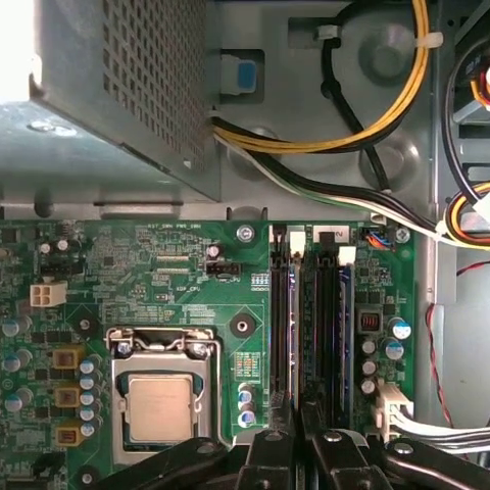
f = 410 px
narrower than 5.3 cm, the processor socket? yep
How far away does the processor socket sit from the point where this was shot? 19 cm
